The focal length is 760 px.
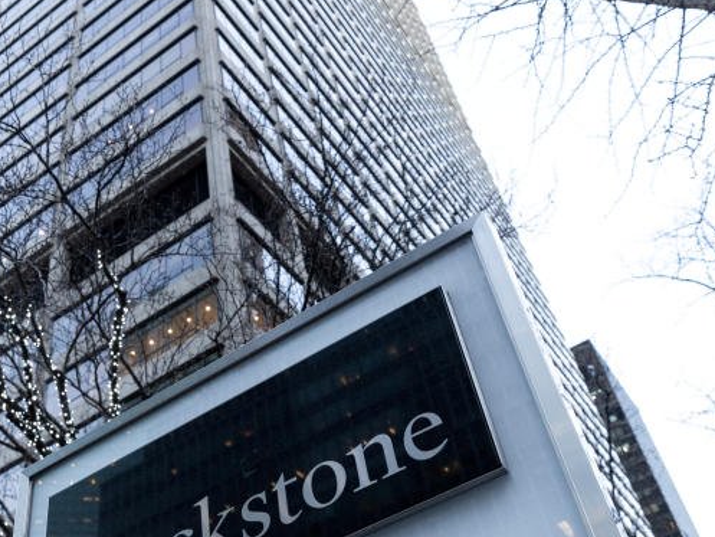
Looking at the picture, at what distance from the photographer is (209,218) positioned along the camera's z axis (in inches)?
871

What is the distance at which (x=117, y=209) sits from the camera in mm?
12393

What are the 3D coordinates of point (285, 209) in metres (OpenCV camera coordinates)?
(-1.46, -1.17, 15.43)

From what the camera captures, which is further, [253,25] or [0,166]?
[253,25]

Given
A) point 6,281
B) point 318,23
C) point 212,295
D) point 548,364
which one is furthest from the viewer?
point 318,23

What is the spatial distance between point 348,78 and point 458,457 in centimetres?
4492

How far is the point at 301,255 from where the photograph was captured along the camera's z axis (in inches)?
566

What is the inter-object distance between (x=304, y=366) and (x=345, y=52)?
4796 cm

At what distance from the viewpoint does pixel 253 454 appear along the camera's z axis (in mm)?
3580

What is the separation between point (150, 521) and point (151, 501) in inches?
4.3

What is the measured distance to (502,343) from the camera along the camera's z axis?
3313 mm

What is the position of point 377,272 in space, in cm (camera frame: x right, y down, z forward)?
(9, 3, 379)

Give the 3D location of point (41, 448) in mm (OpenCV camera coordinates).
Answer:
(-3647, 2073, 8339)

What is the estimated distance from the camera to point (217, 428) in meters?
3.80

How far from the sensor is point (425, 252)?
371 cm

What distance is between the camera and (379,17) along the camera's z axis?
6589 centimetres

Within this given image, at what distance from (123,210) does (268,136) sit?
15.5 meters

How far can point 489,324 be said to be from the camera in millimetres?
3390

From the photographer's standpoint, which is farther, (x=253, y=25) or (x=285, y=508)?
(x=253, y=25)

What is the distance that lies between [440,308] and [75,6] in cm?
4042

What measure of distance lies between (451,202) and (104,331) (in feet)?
149

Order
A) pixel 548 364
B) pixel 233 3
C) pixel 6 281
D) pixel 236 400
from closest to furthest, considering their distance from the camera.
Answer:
pixel 548 364 → pixel 236 400 → pixel 6 281 → pixel 233 3

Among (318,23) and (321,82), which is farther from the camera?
(318,23)
